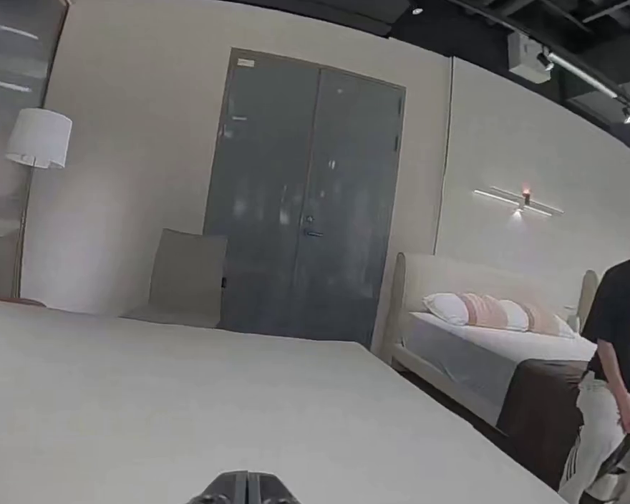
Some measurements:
Tell me if point <448, 313> is farther away than point <7, 437>. yes
I want to know how far point <156, 410> is from the camera. No need to be exact. ~2 ft
Determine whether point <66, 135> is located at a distance greater than 10 ft from the camera. no
